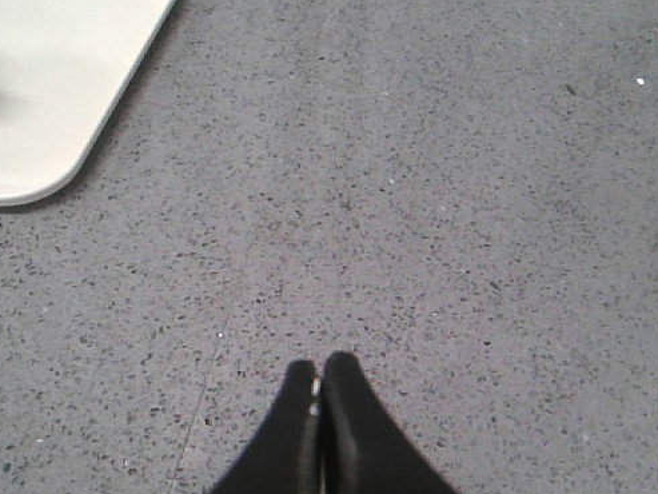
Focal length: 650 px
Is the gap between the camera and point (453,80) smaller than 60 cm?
Yes.

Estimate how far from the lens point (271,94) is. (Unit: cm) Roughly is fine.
~39 cm.

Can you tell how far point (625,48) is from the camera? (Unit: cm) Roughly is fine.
~45 cm.

